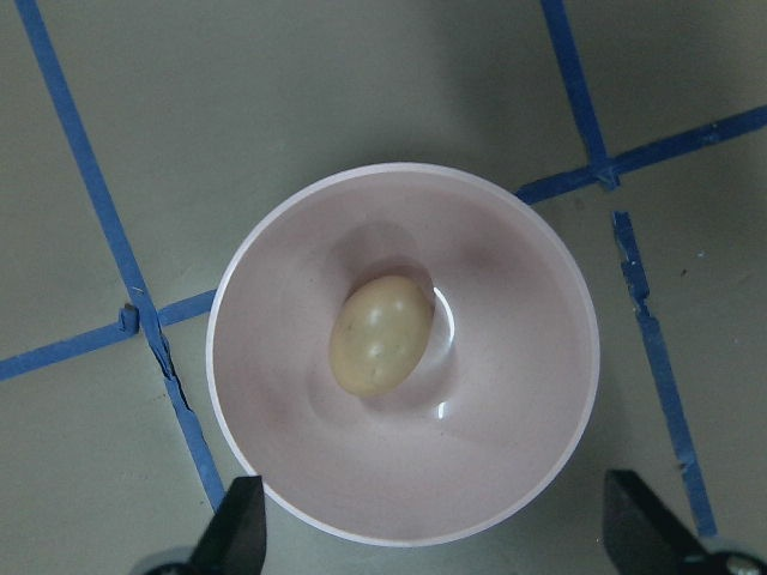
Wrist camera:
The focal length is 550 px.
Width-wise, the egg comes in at 1.6 inches.
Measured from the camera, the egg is 9.4 inches away.
